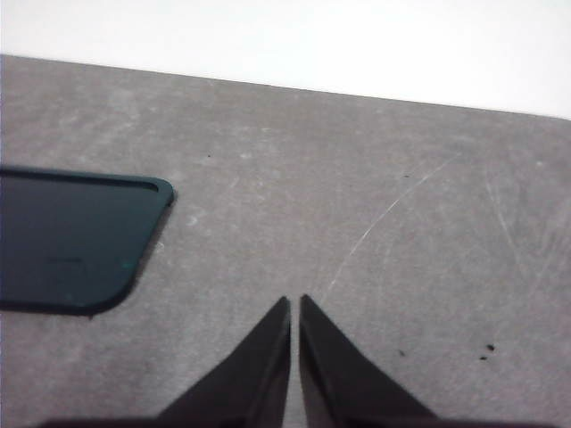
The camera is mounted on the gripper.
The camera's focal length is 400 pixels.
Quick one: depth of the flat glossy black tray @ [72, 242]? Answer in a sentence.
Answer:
That's 0.302 m.
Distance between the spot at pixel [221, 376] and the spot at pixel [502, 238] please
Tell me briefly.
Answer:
About 0.360 m, straight-line.
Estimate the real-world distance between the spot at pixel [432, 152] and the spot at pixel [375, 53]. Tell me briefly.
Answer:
Roughly 0.229 m in a straight line.
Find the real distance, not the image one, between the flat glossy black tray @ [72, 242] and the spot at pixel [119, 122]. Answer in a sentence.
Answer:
It's about 0.238 m.
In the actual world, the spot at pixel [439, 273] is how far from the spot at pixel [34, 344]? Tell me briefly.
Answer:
Roughly 0.281 m.
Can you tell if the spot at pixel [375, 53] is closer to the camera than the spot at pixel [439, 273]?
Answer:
no
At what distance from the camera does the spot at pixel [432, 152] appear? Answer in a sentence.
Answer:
That's 0.519 m.
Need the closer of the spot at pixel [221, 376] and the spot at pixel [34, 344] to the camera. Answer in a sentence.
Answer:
I'd say the spot at pixel [221, 376].
